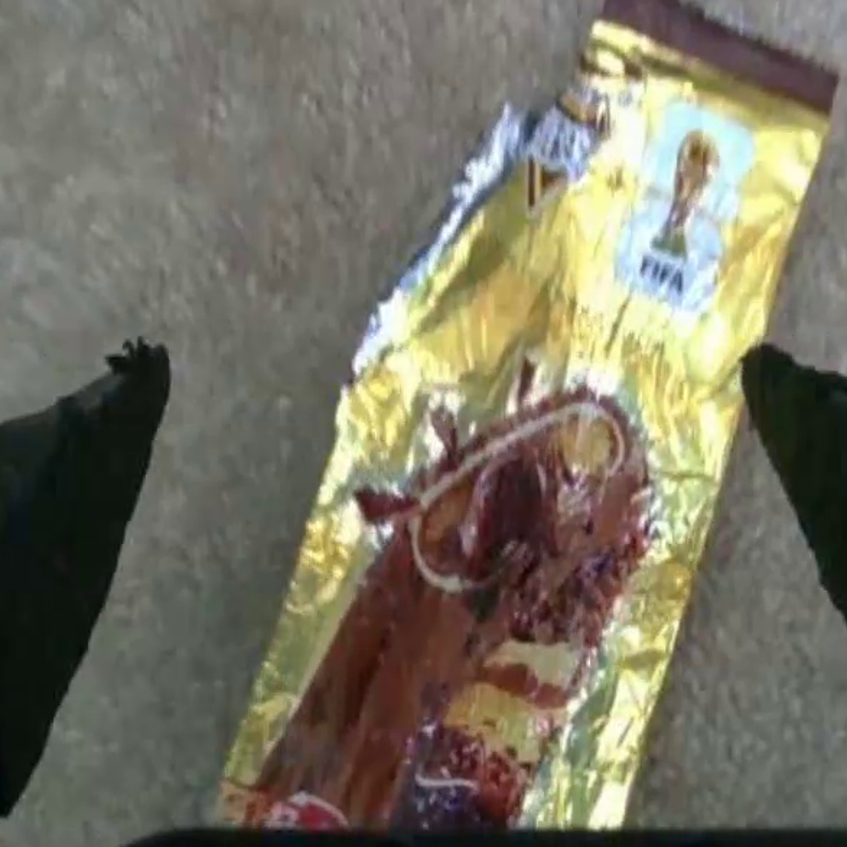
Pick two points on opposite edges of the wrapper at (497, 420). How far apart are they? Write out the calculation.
Actual size ≈ 6.9 cm
Edge pixels: (352, 377), (717, 486)
Apparent size = √((717 − 352)² + (486 − 377)²) = 381 px
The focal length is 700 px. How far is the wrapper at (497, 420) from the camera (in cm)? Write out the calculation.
Distance from the camera = focal length × actual size ÷ apparent size = 700 × 6.9 ÷ 381 = 12.7 cm
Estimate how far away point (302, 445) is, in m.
0.141
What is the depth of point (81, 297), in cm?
14.4
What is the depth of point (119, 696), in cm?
13.2
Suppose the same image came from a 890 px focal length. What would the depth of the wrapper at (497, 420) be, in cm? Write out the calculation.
Distance from the camera = focal length × actual size ÷ apparent size = 890 × 6.9 ÷ 381 = 16.1 cm
